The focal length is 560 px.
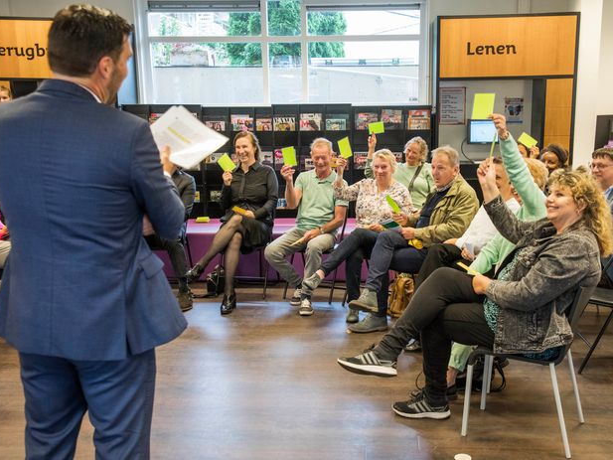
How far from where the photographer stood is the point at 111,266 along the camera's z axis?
143 centimetres

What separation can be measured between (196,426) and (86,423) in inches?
21.7

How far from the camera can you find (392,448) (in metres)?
2.45

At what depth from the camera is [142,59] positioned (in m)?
7.20

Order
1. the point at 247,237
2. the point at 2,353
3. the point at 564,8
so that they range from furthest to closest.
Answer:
the point at 564,8 > the point at 247,237 > the point at 2,353

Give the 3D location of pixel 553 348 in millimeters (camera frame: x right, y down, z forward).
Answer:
(1051, 502, 2357)

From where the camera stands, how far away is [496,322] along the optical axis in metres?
2.40

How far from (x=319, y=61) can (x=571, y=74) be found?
118 inches

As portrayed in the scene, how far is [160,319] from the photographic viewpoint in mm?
1521

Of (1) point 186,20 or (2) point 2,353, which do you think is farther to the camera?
(1) point 186,20

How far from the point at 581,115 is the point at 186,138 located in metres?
5.58

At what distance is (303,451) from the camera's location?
96.6 inches

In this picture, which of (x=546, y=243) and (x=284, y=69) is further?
(x=284, y=69)

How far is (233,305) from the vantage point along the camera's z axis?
15.0 feet

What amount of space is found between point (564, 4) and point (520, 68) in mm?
1180

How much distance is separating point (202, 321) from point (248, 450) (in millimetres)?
1949

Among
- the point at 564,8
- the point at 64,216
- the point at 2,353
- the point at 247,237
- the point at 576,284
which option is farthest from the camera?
the point at 564,8

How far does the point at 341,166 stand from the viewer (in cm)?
474

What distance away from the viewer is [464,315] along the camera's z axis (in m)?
2.50

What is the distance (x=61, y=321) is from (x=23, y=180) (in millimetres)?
356

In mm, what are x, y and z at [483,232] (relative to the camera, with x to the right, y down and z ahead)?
(1049, 18, 3302)

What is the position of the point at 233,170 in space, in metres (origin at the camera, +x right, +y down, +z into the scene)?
(-0.65, -0.53, 5.05)

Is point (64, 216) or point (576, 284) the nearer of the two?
point (64, 216)
